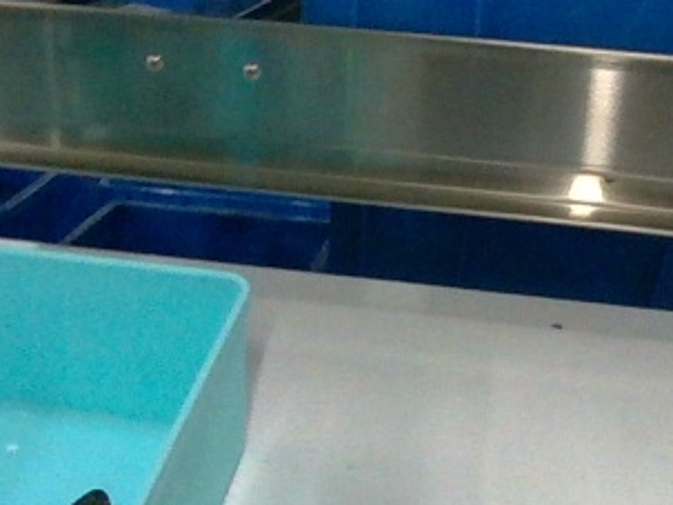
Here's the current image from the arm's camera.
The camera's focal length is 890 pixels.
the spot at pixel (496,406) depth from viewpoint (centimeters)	49.5
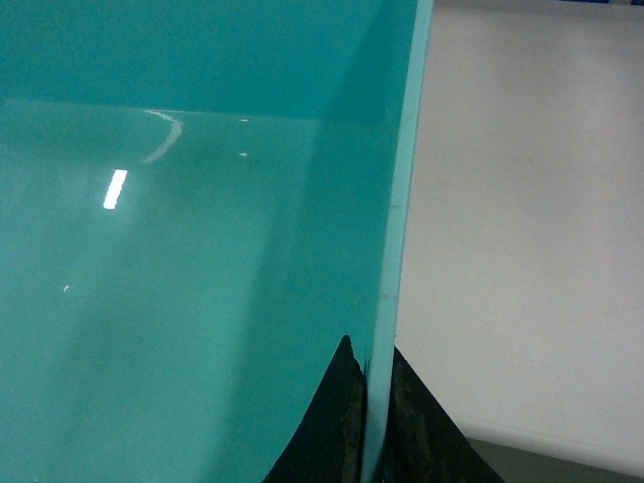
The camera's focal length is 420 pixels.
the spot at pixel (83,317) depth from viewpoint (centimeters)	19.3
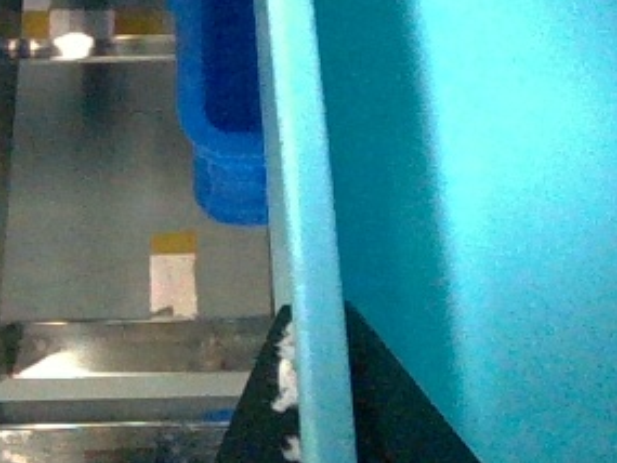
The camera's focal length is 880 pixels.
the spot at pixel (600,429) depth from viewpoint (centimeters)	17.1
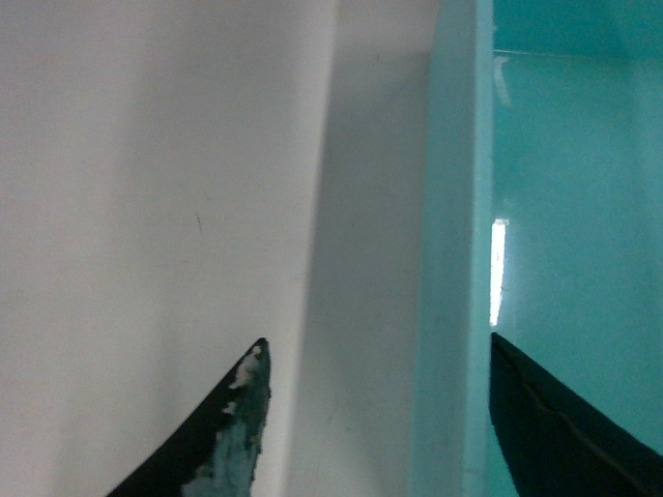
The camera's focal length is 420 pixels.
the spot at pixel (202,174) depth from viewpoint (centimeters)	17.3
